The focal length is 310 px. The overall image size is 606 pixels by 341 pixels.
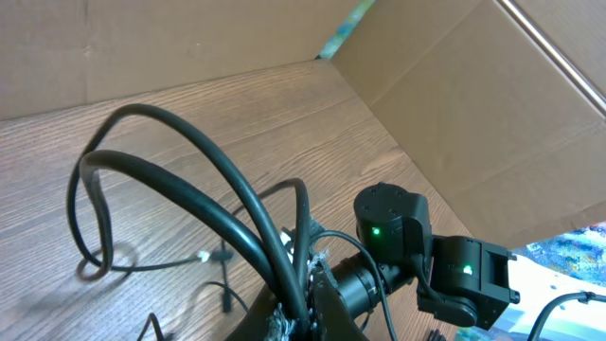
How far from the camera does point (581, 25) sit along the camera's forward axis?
25.96 inches

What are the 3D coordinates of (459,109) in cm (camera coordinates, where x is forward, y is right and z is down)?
(85.7, 43.6, -17.3)

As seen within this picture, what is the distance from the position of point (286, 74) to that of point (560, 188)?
78.2 centimetres

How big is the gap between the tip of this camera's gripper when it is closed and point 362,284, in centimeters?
25.4

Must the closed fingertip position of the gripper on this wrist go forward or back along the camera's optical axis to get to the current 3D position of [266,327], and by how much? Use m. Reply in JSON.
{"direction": "back", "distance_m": 0.037}

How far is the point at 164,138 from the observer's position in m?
0.571

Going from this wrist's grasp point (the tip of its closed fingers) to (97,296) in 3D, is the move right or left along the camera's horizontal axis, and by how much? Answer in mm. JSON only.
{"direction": "left", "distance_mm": 272}

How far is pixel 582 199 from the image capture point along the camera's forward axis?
0.758 meters

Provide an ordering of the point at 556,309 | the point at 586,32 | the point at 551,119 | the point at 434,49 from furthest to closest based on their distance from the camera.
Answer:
the point at 434,49
the point at 551,119
the point at 586,32
the point at 556,309

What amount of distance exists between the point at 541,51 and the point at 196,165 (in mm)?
812

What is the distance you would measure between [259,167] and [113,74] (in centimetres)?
30.9

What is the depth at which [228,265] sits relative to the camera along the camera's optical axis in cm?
51.4

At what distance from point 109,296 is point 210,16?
469mm

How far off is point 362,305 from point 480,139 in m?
0.719

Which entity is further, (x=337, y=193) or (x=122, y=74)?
(x=337, y=193)

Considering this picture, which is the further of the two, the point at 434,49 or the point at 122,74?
the point at 434,49

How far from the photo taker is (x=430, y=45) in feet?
2.773

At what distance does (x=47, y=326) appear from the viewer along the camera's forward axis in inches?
14.36

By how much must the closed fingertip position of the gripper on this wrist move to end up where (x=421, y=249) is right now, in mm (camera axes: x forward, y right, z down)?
(216, 120, 46)

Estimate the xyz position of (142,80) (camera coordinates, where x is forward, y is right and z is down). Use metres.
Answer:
(0.567, -0.299, -0.167)

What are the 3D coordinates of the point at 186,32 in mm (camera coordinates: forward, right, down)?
(536, -206, -243)

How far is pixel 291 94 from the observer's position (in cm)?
83.9

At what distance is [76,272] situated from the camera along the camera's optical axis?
404 mm

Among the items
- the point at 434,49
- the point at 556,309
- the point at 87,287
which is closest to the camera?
the point at 556,309

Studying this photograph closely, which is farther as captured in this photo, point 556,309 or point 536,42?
point 536,42

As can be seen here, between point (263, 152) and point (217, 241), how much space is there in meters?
0.233

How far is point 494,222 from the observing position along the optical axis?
0.905 meters
